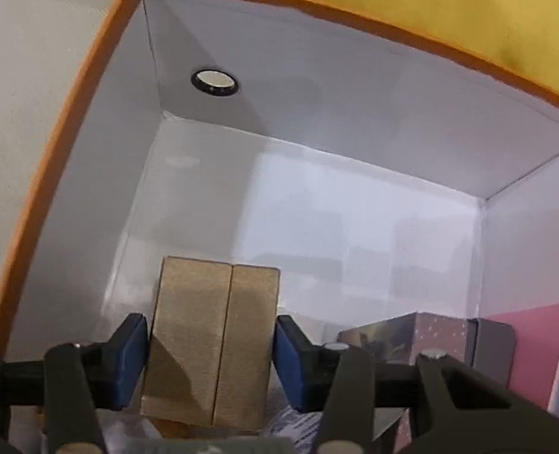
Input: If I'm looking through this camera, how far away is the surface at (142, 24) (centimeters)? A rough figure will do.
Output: 16 cm
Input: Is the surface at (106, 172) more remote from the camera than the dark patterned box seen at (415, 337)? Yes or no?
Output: yes
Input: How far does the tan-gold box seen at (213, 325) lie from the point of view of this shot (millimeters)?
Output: 135 mm
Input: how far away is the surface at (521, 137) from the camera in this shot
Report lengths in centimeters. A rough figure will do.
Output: 19 cm
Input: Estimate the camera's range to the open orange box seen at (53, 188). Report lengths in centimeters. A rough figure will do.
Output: 12 cm
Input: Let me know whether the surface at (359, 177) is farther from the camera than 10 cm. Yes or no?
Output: yes
